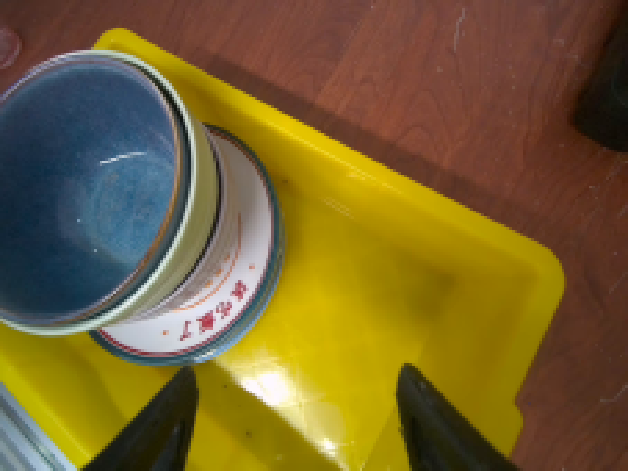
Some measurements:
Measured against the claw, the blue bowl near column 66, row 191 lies left.
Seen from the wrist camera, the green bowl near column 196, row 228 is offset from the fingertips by 5 centimetres to the left.
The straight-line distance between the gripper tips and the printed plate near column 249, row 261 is 14 centimetres.
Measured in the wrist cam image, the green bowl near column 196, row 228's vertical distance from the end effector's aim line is 2 centimetres up.
